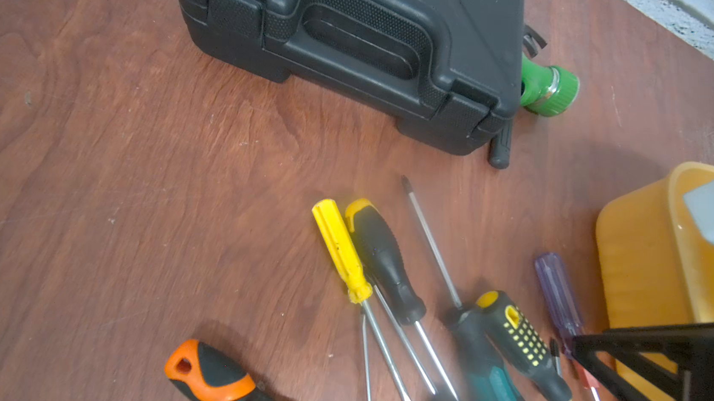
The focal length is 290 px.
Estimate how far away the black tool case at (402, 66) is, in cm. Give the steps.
Actual span ≈ 20.4 cm
Edges: (237, 66), (520, 66)
Apparent span = 520 − 237 = 283 px
Depth = focal length × actual span ÷ apparent span = 290 × 20.4 ÷ 283 = 20.9 cm
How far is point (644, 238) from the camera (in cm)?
23.4
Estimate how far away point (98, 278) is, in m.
0.165
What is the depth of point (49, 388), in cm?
14.9
